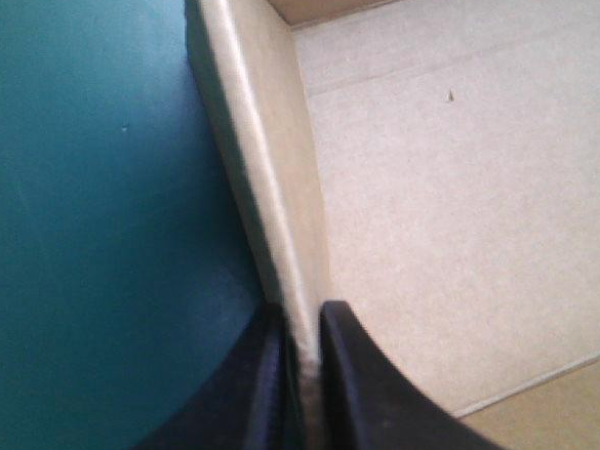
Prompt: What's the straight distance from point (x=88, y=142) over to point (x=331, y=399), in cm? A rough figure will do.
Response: 12cm

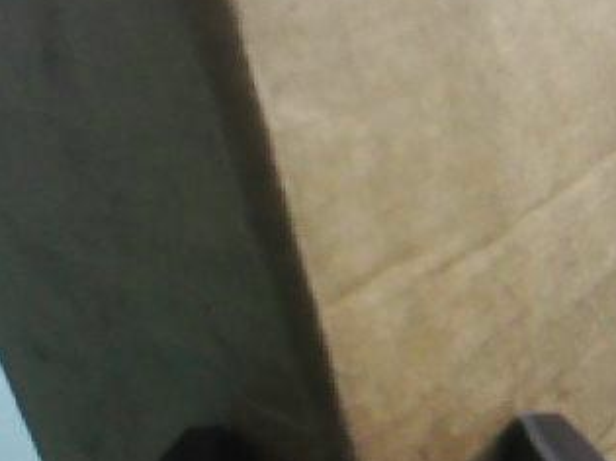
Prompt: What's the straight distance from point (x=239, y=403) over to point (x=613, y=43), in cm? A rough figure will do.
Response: 7cm

